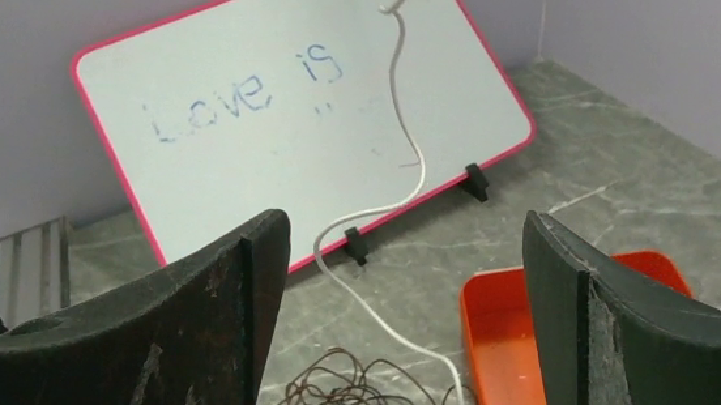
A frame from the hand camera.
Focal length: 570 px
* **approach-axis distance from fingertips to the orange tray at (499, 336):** 12 cm
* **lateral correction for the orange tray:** right
